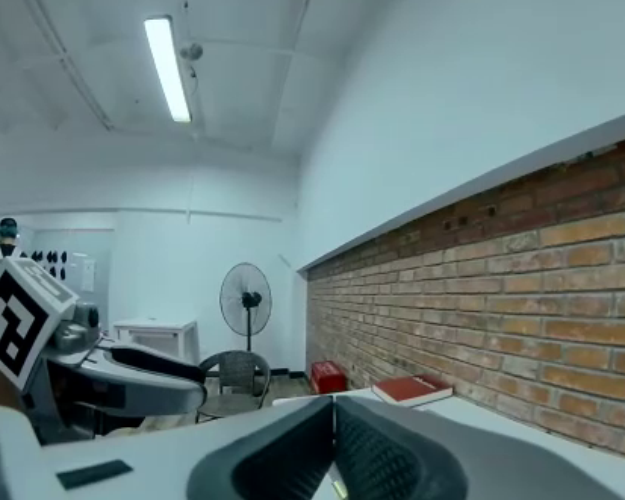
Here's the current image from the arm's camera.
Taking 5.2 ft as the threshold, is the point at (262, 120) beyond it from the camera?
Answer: yes
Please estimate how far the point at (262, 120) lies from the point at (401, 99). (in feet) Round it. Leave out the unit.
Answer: 7
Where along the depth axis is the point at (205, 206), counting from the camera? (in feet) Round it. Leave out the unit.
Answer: 10
